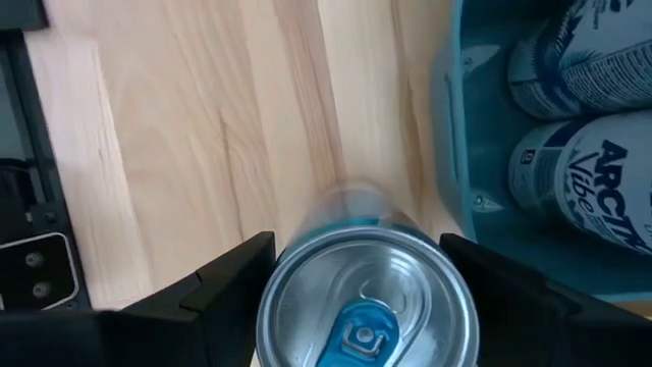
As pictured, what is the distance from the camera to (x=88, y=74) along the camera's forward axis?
0.207m

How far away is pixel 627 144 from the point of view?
0.380ft

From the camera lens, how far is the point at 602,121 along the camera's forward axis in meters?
0.135

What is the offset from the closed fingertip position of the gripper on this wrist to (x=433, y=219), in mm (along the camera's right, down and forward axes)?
(56, 3, 97)

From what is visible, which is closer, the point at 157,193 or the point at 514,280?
the point at 514,280

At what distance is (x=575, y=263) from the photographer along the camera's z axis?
0.479 ft

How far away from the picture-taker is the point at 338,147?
0.204 meters

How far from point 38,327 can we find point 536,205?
0.194m

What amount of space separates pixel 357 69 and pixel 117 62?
0.492 ft

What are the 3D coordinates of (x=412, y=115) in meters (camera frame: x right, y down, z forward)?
(0.052, -0.042, 0.200)

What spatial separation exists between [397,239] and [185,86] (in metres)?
0.181

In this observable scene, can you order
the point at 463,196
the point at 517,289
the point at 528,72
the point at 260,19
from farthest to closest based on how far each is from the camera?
the point at 260,19
the point at 528,72
the point at 463,196
the point at 517,289

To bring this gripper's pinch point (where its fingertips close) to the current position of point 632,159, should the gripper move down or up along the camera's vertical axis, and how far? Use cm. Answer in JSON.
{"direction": "up", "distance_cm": 2.7}

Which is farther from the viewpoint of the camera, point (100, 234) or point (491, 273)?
point (100, 234)

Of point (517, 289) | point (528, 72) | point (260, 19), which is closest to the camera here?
point (517, 289)

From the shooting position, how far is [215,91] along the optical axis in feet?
0.670

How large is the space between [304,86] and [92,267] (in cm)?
18.5

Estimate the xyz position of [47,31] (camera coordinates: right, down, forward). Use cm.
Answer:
(-17.5, -9.7, 20.5)

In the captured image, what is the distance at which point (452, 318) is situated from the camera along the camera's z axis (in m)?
0.077

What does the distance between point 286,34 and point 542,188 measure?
164mm

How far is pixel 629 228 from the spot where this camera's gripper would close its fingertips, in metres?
0.096

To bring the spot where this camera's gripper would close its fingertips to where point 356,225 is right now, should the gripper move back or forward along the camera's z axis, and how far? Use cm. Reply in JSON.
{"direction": "back", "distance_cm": 3.1}

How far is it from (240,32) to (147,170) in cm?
10.6

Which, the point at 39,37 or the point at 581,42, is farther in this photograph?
the point at 39,37

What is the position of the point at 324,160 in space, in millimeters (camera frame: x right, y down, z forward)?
(-1, -15, 205)

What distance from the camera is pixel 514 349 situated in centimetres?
7.0

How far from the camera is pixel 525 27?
0.183 metres
